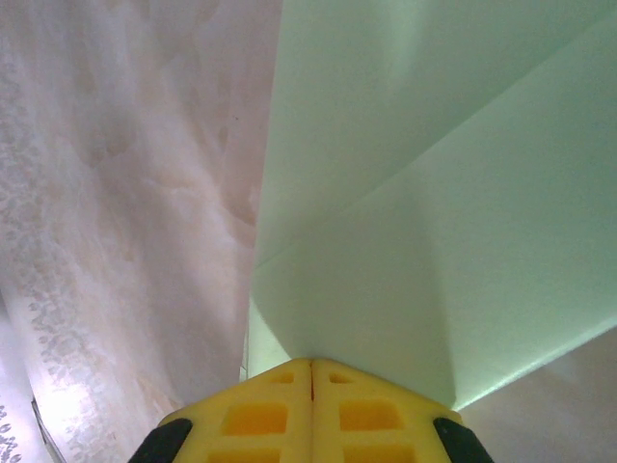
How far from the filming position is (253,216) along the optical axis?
3.73 inches

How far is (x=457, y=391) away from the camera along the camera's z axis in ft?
0.218

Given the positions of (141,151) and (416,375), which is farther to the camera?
(141,151)

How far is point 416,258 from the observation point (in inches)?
2.56

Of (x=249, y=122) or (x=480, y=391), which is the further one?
(x=249, y=122)

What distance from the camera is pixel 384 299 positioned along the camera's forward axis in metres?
0.072

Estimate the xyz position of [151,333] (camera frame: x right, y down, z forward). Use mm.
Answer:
(-68, 42, 164)

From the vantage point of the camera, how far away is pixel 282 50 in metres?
0.073

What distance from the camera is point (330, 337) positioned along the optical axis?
0.276 feet

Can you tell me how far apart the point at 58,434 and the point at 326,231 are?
1.901 feet

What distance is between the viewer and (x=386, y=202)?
0.218ft

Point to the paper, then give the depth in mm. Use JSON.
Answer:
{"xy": [433, 193], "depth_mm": 60}

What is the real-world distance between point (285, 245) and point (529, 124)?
0.053 metres

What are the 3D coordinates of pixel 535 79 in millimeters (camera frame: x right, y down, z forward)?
(29, -20, 47)

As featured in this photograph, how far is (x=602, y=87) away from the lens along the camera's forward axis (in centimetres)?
4.4

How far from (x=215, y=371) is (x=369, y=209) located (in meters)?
0.093

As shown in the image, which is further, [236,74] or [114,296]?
[114,296]

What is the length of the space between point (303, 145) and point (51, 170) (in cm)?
19.1
